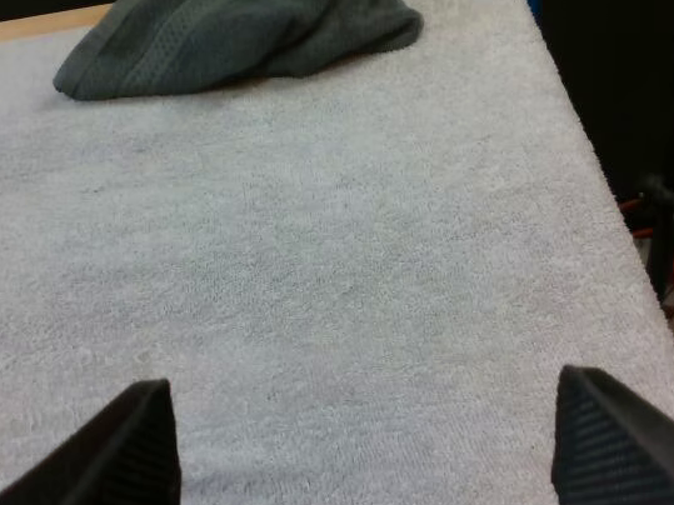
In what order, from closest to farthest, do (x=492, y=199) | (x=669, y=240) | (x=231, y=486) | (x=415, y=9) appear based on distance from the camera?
(x=231, y=486)
(x=492, y=199)
(x=415, y=9)
(x=669, y=240)

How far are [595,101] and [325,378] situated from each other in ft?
2.537

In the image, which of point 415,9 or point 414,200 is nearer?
point 414,200

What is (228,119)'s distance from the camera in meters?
0.553

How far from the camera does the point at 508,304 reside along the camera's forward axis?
0.403 m

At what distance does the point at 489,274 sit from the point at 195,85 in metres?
0.281

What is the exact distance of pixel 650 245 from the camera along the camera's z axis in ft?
3.666

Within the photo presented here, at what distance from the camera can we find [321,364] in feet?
1.285

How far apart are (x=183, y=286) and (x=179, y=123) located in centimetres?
16.4

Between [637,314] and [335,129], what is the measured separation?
237 mm

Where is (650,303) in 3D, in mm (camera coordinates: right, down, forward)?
(160, 26, 394)

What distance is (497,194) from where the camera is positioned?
1.518 ft

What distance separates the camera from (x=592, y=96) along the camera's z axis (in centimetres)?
101.9

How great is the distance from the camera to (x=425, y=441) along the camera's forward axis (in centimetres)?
35.3

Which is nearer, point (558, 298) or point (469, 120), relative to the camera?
point (558, 298)

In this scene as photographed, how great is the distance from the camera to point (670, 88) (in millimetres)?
1003

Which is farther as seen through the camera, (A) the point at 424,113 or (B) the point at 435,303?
(A) the point at 424,113

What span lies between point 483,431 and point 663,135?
0.836 meters

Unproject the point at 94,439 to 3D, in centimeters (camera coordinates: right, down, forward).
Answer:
(-3.0, 2.3, 9.5)

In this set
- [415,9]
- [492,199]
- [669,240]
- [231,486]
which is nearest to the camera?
[231,486]

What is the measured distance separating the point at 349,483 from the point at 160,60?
36.4 centimetres

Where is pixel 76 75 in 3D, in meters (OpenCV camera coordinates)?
(-0.198, -0.135, 0.583)

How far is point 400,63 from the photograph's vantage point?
57.1cm
